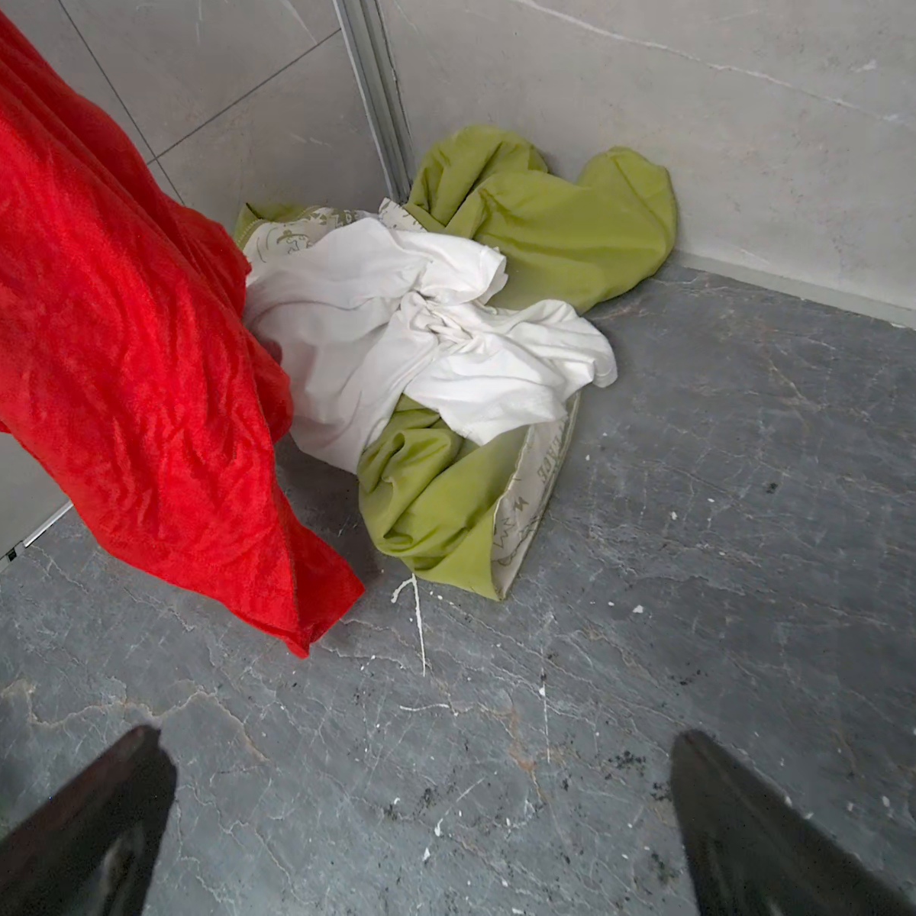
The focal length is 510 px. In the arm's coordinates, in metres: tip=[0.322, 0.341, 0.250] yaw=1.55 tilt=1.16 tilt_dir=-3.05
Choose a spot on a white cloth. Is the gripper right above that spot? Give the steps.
White cloth: at (414, 333)
Going straight down, the gripper lands at: (526, 845)
Offset right in the image ≈ -0.041 m
Offset up in the image ≈ 0.315 m
Image right, in the arm's axes = (cos(yaw), sin(yaw)) = (cos(1.55), sin(1.55)) = (0.021, 1.000)
Image up, in the arm's axes = (-sin(yaw), cos(yaw)) = (-1.000, 0.021)
Move = offset right × image right + offset up × image up = -0.041 × (0.021, 1.000) + 0.315 × (-1.000, 0.021) = (-0.316, -0.034) m
Target = tip + move = (0.322, 0.341) + (-0.316, -0.034) = (0.006, 0.307) m
Distance to move = √((-0.316)² + (-0.034)²) = 0.318 m
Lined up (within 0.02 m)? 0.318 ≥ 0.02, so no
